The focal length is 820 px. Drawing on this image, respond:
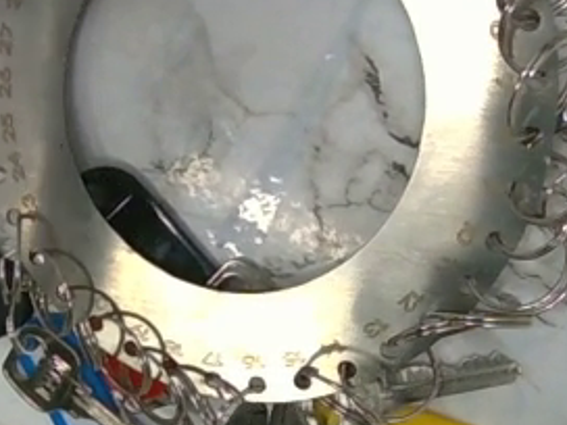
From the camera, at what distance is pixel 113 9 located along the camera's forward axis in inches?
7.92

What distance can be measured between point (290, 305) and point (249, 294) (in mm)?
11

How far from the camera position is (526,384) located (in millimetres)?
184

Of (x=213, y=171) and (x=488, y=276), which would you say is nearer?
(x=488, y=276)

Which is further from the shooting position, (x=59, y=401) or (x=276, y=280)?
(x=59, y=401)

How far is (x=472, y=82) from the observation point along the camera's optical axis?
17.4 centimetres

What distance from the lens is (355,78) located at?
18.5 centimetres

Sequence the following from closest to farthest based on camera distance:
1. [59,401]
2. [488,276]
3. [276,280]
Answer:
[488,276] < [276,280] < [59,401]

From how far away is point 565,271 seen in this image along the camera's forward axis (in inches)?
6.83

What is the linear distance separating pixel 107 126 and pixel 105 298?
43 mm

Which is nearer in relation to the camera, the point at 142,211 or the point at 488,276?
the point at 488,276

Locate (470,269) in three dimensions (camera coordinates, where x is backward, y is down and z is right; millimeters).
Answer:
(-178, 13, 41)

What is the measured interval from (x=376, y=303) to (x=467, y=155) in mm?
39

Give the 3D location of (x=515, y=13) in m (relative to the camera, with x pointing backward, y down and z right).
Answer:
(-0.170, -0.040, 0.047)

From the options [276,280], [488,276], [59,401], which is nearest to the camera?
[488,276]

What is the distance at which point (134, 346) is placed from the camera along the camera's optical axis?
0.671ft

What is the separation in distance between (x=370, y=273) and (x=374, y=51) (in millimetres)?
49

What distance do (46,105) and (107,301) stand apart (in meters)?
0.051

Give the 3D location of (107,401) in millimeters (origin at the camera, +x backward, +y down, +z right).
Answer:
(-219, 51, -48)

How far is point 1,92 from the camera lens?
21.4cm

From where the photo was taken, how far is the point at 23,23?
209 millimetres

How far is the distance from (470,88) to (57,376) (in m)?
0.131

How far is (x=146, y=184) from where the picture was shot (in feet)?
0.679
